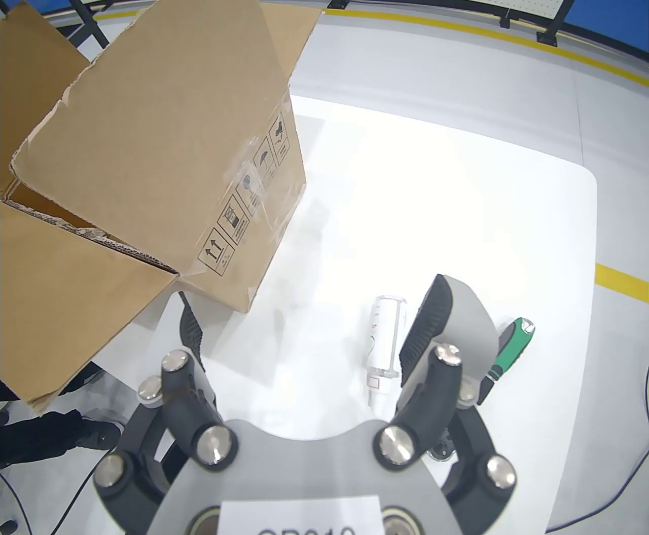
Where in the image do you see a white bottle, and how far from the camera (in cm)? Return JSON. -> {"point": [388, 331], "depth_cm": 28.9}
